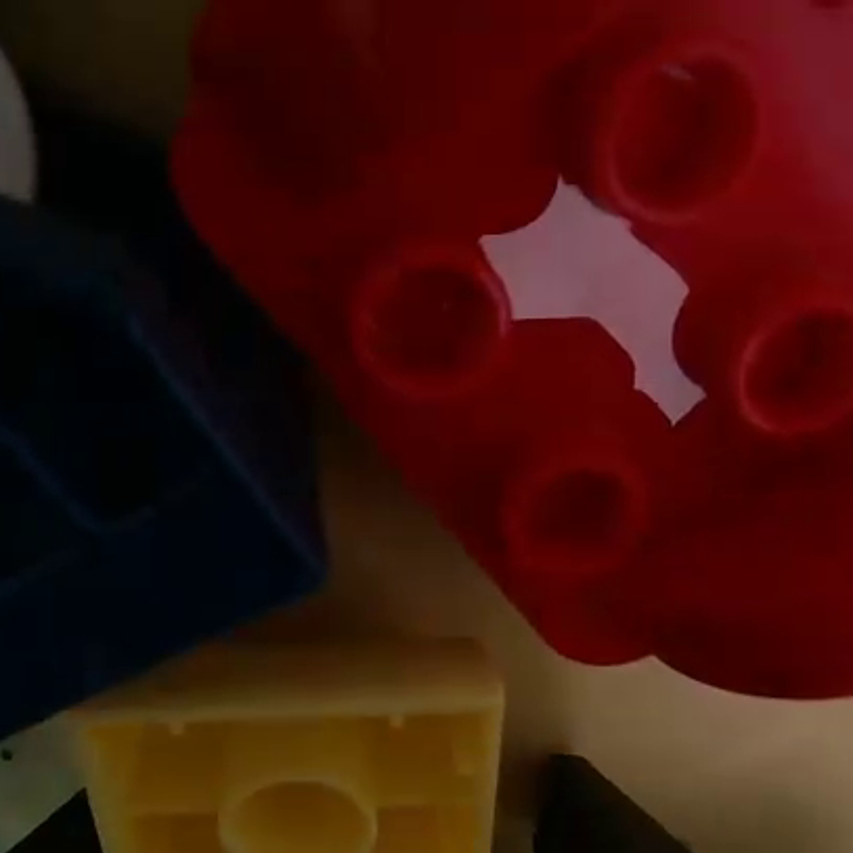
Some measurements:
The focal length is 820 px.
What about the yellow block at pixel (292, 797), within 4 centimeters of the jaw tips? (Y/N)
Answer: Y
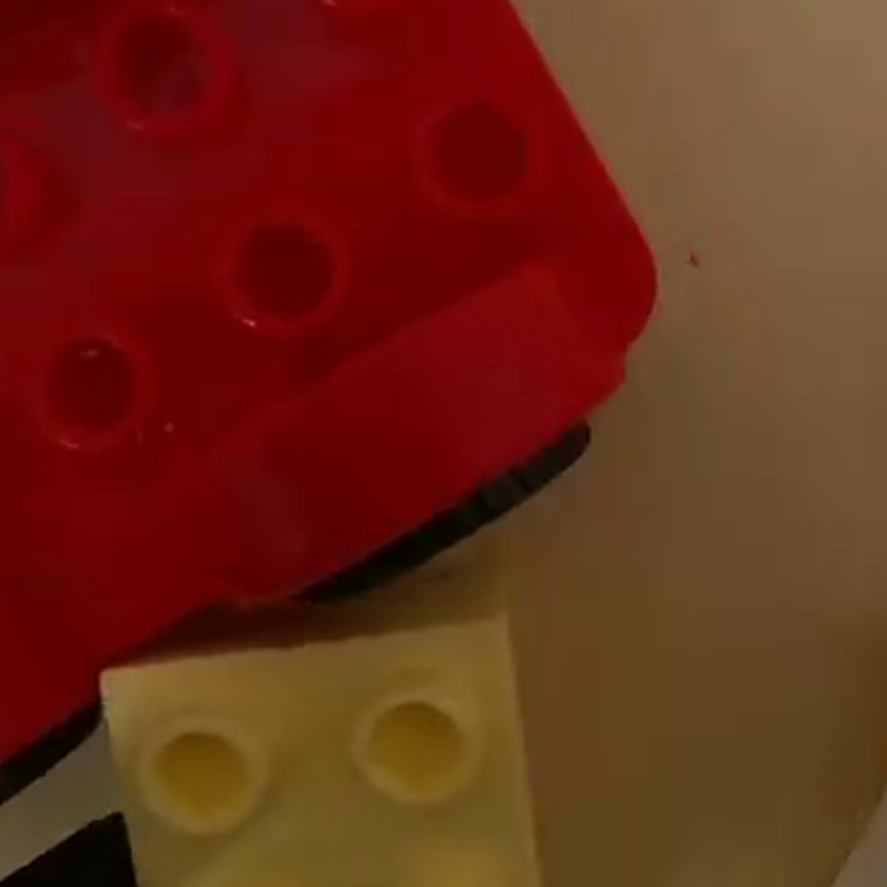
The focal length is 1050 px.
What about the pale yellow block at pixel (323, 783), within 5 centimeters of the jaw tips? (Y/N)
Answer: Y
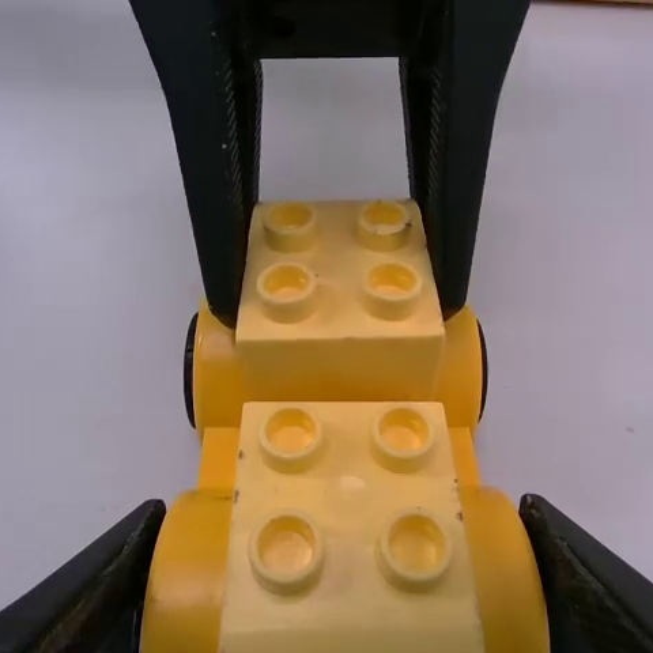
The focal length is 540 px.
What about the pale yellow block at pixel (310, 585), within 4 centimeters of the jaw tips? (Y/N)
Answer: Y
